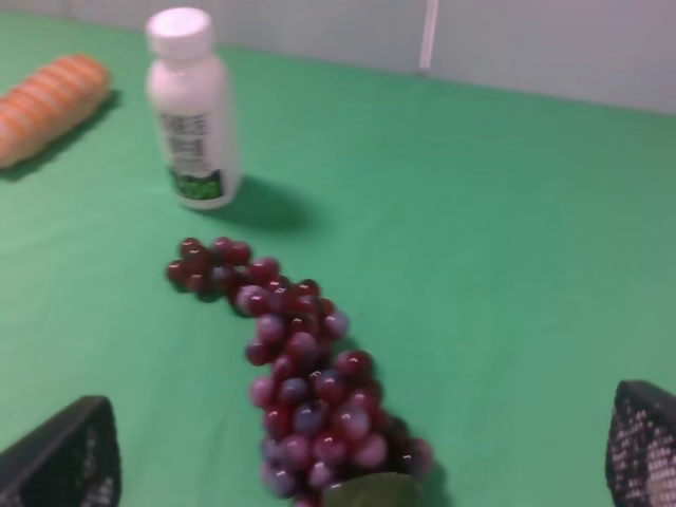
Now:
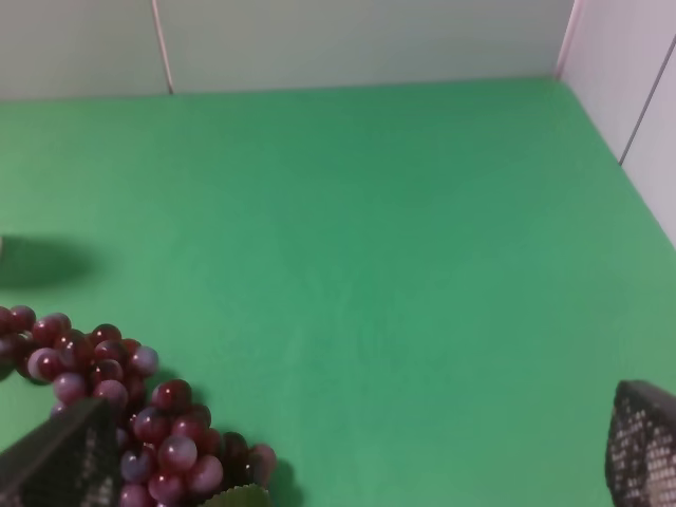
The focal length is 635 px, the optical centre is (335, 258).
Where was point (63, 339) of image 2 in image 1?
[274, 283]
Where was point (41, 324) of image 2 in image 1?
[257, 264]
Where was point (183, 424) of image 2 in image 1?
[361, 395]
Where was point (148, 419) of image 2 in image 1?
[331, 380]
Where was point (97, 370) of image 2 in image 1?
[297, 320]
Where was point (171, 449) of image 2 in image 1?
[345, 415]
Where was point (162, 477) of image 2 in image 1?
[329, 438]
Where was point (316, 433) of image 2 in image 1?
[479, 448]
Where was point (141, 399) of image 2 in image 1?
[325, 359]
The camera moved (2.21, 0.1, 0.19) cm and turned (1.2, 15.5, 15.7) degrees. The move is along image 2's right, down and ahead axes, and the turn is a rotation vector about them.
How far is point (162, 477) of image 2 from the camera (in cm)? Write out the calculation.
Match in image 1: (329, 438)
Lens distortion: small
Without the rotation = (329, 438) rotated by (-1.2, -15.5, -15.7) degrees = (208, 477)
Parallax in x = 208 − 162 = 46 px
Pixels from centre = 208 − 335 = -127 px
Depth = (focal length × move right − pixels from centre × move ahead) ÷ parallax = (635 × 2.21 − (-127) × 0.19) ÷ 46 = (1403.35 − (-24.13)) ÷ 46 = 1427.48 ÷ 46 = 31.0 cm
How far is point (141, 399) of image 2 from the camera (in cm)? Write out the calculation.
Match in image 1: (325, 359)
Lens distortion: small
Without the rotation = (325, 359) rotated by (-1.2, -15.5, -15.7) degrees = (181, 399)
Parallax in x = 181 − 141 = 40 px
Pixels from centre = 181 − 335 = -154 px
Depth = (focal length × move right − pixels from centre × move ahead) ÷ parallax = (635 × 2.21 − (-154) × 0.19) ÷ 40 = (1403.35 − (-29.26)) ÷ 40 = 1432.61 ÷ 40 = 35.8 cm
